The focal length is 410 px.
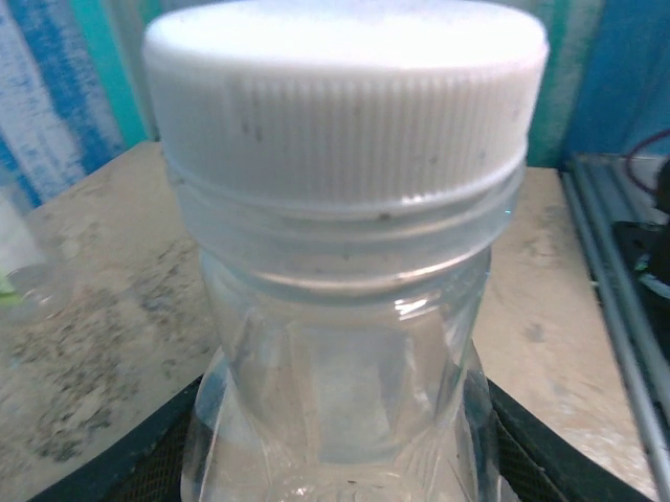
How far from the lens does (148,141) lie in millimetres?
755

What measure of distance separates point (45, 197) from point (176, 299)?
0.361 m

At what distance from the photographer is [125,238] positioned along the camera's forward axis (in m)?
0.501

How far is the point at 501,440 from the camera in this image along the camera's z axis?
2.95 inches

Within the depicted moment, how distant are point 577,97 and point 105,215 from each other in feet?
2.230

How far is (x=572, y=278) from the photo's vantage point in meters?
0.402

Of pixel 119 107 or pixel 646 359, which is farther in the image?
pixel 119 107

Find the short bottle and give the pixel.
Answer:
(335,356)

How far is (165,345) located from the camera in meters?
0.362

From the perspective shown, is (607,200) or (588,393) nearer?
(588,393)

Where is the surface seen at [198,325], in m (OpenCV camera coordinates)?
(-0.128, 0.069, 0.378)

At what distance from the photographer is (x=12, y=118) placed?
1.796 ft

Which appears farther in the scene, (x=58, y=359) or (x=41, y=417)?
(x=58, y=359)

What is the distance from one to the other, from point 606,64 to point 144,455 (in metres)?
0.684

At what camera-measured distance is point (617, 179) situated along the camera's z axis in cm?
55.6

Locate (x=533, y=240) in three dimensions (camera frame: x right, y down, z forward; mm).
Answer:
(220, -13, 455)

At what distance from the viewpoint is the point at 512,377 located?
317 millimetres

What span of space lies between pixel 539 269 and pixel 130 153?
26.48 inches
